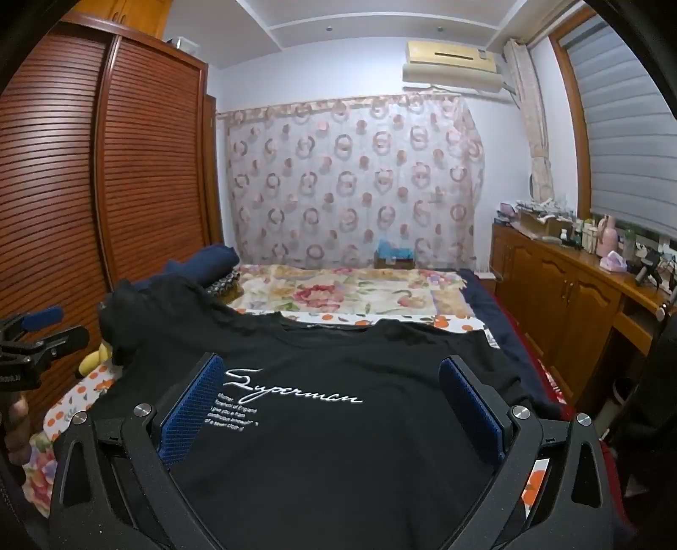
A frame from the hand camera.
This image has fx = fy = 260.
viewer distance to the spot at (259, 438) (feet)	0.8
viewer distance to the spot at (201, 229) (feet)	4.4
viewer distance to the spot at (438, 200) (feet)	6.5
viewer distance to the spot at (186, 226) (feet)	3.9
